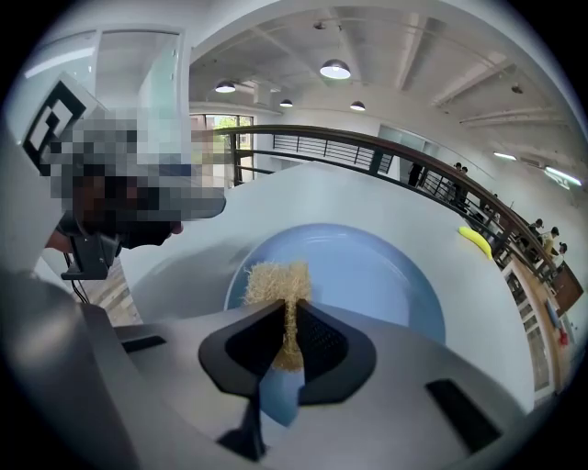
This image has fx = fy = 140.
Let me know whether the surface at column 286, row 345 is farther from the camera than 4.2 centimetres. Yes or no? Yes.
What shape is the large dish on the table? The dish is round.
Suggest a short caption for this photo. Gripper holding a bristly object over a table
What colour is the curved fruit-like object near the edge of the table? It is yellow.
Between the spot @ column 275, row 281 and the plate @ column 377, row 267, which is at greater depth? The plate.
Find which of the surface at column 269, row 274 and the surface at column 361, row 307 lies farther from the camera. The surface at column 361, row 307.
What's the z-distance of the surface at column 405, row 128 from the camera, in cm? 371.0 centimetres.
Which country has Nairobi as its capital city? Nairobi is the capital of Kenya.
